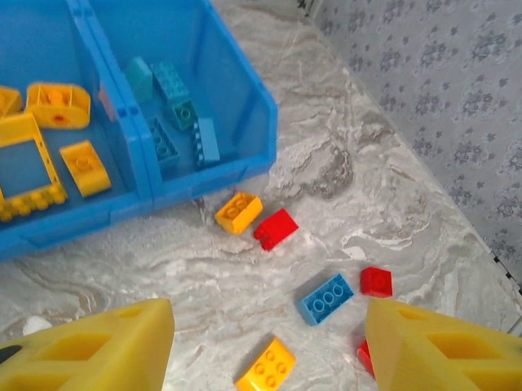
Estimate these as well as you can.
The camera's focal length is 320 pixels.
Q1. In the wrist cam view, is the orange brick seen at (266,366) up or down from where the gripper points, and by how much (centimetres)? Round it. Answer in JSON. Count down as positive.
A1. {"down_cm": 22}

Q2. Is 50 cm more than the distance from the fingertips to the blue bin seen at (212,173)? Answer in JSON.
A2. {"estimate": true}

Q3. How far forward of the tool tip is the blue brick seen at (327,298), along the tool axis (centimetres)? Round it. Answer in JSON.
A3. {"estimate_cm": 22}

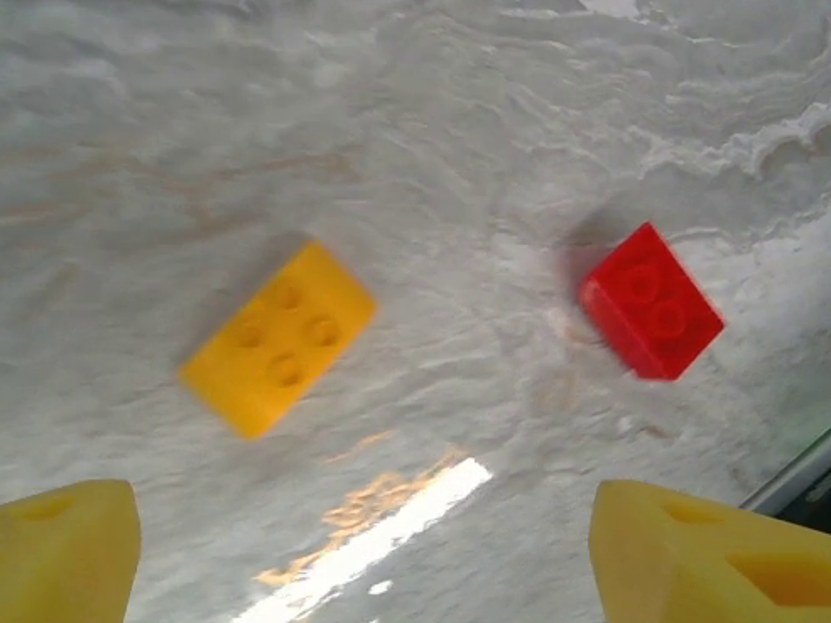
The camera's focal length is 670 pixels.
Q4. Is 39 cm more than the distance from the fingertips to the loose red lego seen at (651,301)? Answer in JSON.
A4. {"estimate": true}

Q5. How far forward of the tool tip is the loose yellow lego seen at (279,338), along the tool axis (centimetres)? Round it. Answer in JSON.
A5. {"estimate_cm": 10}

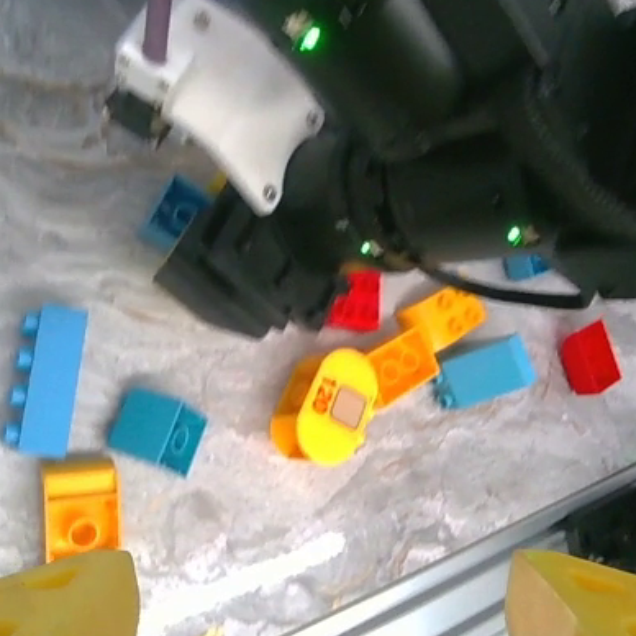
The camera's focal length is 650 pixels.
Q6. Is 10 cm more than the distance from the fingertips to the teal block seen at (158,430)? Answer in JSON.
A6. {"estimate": false}

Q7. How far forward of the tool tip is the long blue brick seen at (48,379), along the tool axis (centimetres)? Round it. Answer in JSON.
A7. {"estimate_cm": 17}

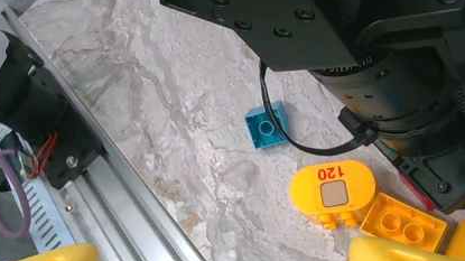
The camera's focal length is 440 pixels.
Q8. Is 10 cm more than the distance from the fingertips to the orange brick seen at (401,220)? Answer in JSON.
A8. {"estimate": false}

